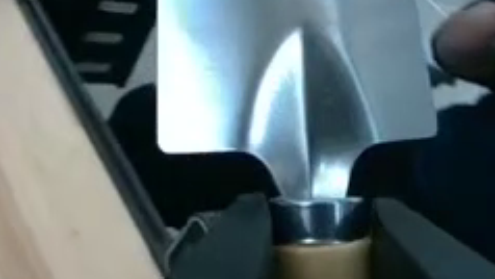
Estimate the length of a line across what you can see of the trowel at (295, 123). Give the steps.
True span: about 4.7 cm
Edges: (159, 123), (435, 123)
Span in pixels = 435 - 159 = 276 px
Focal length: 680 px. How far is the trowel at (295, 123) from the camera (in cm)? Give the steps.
Depth = focal length * true span / span in pixels = 680 * 4.7 / 276 = 11.6 cm
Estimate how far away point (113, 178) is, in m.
0.469
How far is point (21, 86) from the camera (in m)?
0.499
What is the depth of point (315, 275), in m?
0.096
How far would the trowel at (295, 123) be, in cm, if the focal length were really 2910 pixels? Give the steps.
Depth = focal length * true span / span in pixels = 2910 * 4.7 / 276 = 49.6 cm
